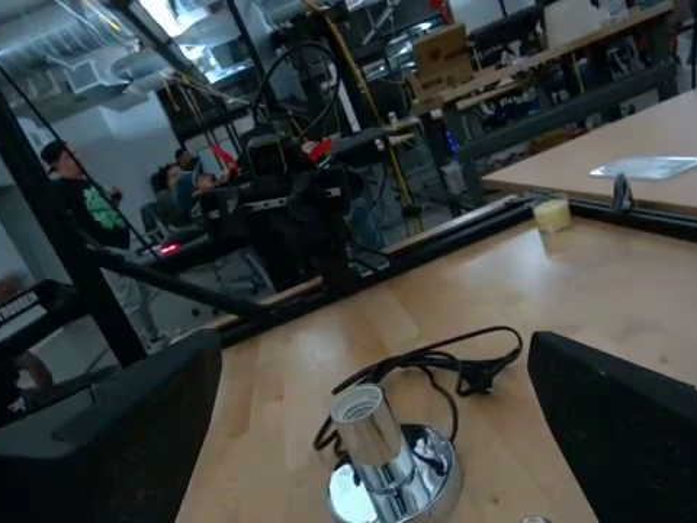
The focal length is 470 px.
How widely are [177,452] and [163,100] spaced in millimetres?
4603

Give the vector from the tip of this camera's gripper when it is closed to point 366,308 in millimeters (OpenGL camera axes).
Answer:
(17, -46, -544)

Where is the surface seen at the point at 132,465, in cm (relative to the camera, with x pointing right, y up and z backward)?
(-3.2, -3.0, -6.8)

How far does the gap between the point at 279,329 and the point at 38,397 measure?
40.4cm

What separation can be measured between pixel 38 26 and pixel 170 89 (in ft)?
3.491

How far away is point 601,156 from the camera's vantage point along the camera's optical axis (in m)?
0.807

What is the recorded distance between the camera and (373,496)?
1.023ft

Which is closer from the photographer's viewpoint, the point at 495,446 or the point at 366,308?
the point at 495,446

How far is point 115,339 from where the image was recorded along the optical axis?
0.683 metres

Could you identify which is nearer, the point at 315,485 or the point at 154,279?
the point at 315,485

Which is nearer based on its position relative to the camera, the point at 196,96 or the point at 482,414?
the point at 482,414

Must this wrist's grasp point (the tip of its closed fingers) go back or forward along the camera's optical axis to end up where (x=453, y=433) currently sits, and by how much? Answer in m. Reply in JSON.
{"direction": "forward", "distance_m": 0.249}

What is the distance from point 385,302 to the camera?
2.116 feet

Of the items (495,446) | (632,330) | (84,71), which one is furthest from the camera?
(84,71)

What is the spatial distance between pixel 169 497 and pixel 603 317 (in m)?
0.433

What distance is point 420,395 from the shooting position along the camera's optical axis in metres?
0.428

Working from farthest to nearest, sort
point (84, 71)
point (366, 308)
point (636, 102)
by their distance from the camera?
point (84, 71)
point (636, 102)
point (366, 308)

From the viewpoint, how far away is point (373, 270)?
2.340ft

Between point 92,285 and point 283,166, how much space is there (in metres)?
0.331

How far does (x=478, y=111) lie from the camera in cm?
206.5

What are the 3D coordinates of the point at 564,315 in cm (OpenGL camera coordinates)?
(20.4, -5.2, -45.2)

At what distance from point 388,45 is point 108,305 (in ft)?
8.537

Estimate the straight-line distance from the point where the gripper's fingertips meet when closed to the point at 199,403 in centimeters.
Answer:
4.2

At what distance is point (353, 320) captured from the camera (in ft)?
2.082

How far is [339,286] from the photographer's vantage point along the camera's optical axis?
2.331 ft

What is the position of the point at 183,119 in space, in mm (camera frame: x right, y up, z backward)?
(-1477, 1266, -4156)

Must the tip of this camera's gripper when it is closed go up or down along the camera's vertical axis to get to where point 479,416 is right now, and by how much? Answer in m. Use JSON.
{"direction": "down", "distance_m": 0.103}
